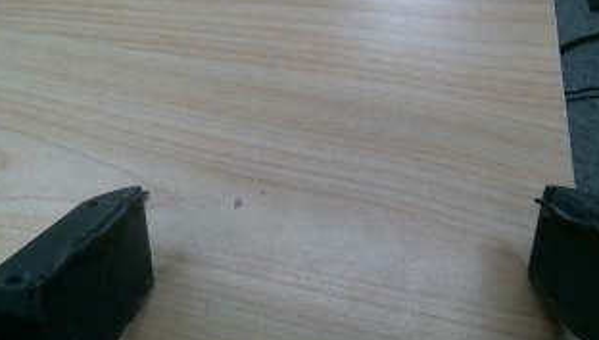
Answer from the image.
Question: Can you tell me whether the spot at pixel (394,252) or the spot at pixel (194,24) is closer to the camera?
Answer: The nearer one is the spot at pixel (394,252).

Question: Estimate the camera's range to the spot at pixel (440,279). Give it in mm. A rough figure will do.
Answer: Maybe 98 millimeters.

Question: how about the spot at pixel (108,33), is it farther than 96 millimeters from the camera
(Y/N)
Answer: Y

